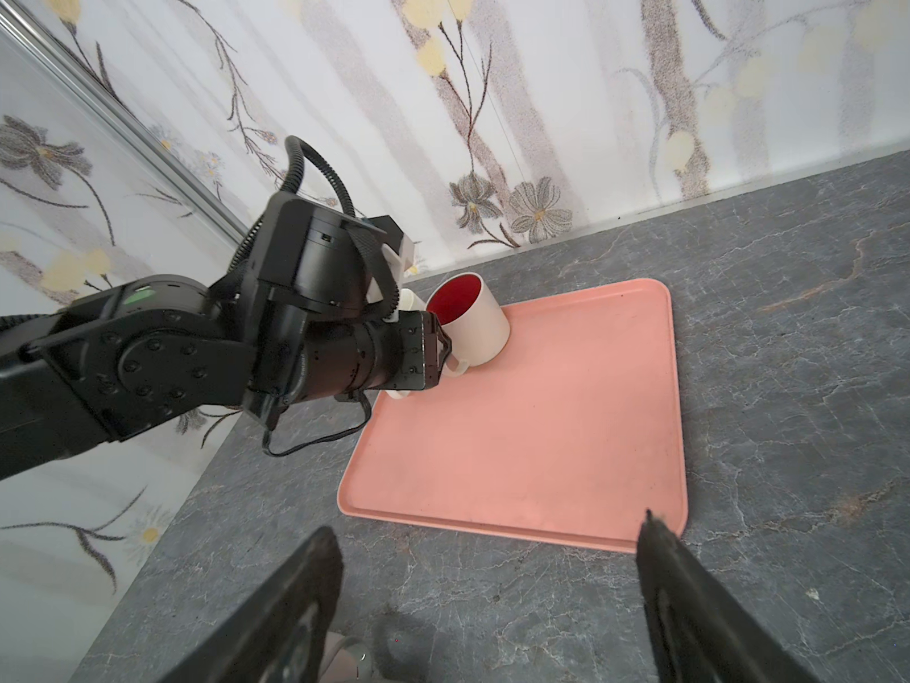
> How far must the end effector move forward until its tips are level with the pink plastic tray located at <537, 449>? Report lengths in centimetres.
22.7 cm
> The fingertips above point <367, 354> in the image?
no
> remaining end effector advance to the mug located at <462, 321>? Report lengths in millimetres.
335 mm
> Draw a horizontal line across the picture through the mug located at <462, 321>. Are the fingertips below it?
yes
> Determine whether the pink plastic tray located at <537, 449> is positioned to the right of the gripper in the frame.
yes
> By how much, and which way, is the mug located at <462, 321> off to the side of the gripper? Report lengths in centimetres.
left 2.3 cm
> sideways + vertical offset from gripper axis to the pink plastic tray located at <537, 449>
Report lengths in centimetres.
right 5.4 cm; down 18.3 cm
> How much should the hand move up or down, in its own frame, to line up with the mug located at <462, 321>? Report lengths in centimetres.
down 10.3 cm
